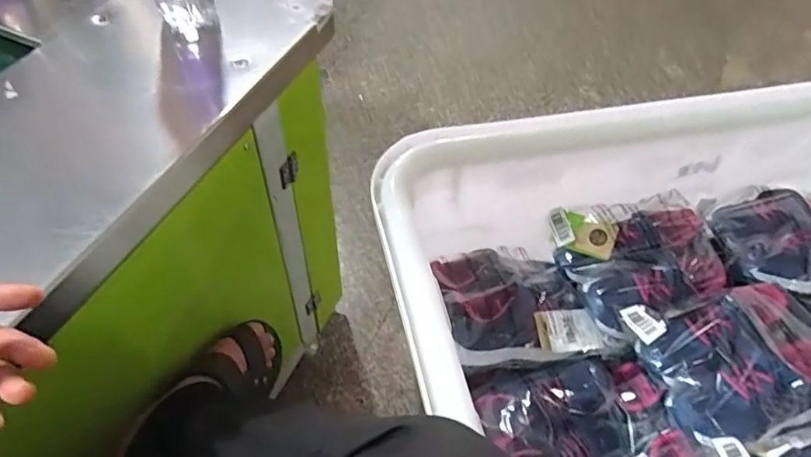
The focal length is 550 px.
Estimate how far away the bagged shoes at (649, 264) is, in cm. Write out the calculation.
Opposite edges: (571, 281), (697, 214)
Physical span: about 18.5 cm
Span in the image = sqrt((697 - 571)^2 + (281 - 214)^2) = 143 px
Depth = focal length * physical span / span in the image = 550 * 18.5 / 143 = 71.2 cm
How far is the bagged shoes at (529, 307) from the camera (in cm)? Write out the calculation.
Opposite edges: (431, 263), (608, 352)
Physical span: about 24.9 cm
Span in the image = sqrt((608 - 431)^2 + (352 - 263)^2) = 198 px
Depth = focal length * physical span / span in the image = 550 * 24.9 / 198 = 69.2 cm
